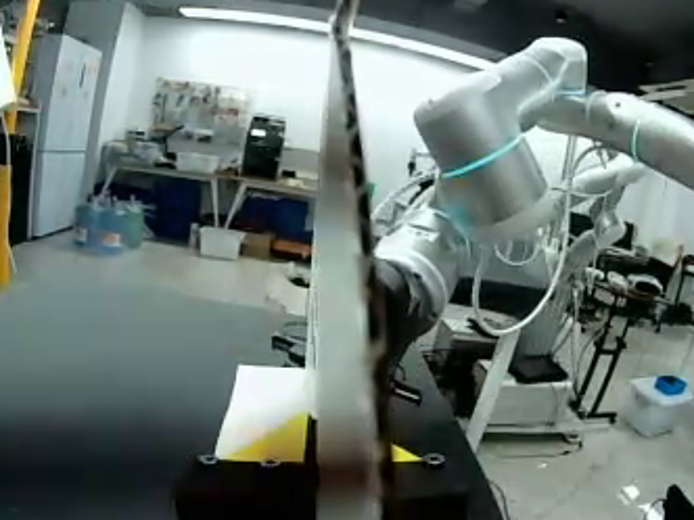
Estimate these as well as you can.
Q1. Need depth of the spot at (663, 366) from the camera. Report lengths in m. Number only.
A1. 3.18

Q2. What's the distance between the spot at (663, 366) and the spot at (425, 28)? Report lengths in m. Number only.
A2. 4.13

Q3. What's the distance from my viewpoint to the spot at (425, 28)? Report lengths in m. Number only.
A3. 4.22

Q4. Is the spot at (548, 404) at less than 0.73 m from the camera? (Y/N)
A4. N.

